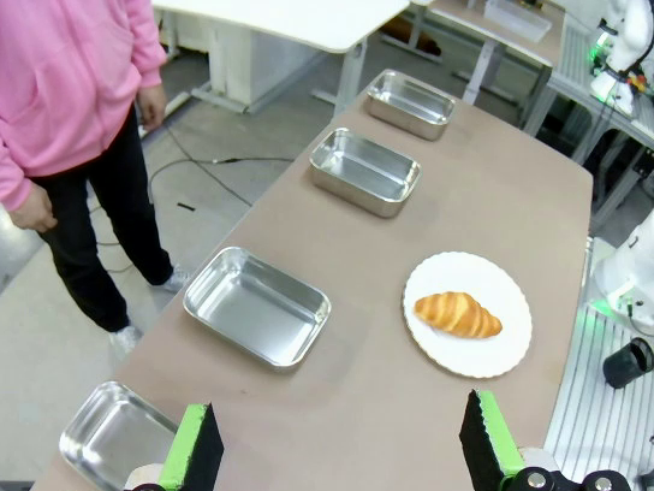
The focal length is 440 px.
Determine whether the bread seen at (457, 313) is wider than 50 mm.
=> Yes.
